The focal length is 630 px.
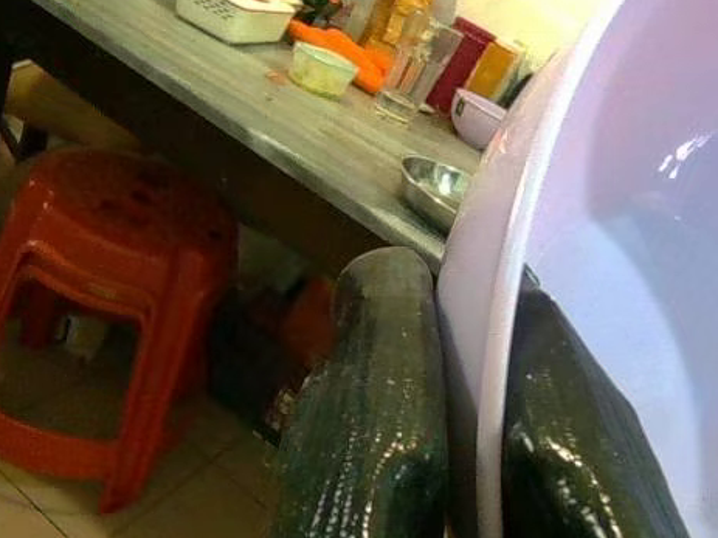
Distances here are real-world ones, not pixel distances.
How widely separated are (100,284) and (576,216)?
0.820m

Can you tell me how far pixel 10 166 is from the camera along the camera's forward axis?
98.5 centimetres

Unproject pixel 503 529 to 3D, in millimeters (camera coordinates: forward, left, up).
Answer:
(61, -14, -25)

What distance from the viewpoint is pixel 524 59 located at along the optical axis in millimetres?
1099

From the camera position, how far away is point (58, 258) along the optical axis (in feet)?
2.738

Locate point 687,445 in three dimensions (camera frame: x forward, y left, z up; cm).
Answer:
(13.6, -7.2, -3.9)

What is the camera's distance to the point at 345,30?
116.5cm

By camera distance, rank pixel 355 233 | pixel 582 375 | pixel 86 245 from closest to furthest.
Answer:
pixel 582 375 → pixel 355 233 → pixel 86 245

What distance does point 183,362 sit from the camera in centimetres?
92.7

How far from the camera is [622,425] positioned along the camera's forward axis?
6.0 cm

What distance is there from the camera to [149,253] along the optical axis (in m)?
0.848

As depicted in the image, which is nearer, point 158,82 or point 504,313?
point 504,313

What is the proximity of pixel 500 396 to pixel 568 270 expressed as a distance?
0.070 metres

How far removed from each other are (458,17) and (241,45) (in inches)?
17.36

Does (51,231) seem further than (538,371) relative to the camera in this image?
Yes

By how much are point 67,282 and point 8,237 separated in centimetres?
9.9

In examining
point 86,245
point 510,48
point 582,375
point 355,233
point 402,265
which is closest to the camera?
point 582,375

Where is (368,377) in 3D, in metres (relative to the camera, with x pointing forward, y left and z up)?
(0.063, -0.001, -0.011)

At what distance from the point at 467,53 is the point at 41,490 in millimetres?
995

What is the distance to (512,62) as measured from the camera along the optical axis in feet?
3.502

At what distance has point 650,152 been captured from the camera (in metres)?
0.125

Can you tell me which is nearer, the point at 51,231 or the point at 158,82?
the point at 158,82

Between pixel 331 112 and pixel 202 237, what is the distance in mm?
267
